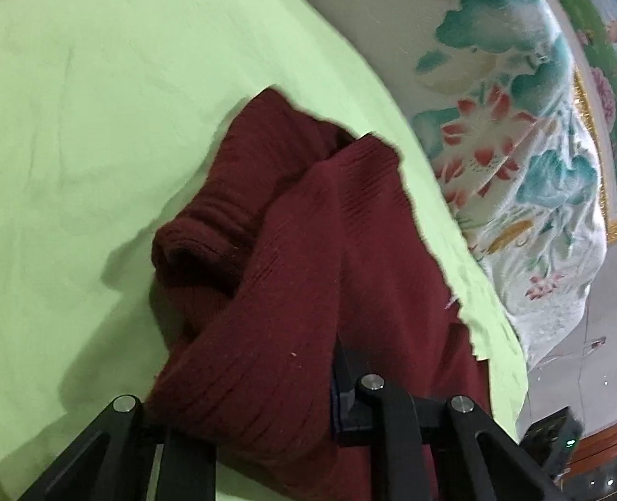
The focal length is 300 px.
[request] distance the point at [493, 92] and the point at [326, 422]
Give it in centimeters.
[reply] 50.6 cm
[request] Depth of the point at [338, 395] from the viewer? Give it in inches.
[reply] 3.1 in
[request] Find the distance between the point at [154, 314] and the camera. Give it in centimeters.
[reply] 10.8 cm
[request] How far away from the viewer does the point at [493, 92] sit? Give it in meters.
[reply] 0.360 m
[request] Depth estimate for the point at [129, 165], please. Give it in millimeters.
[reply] 118 mm
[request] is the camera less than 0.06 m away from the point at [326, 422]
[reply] no
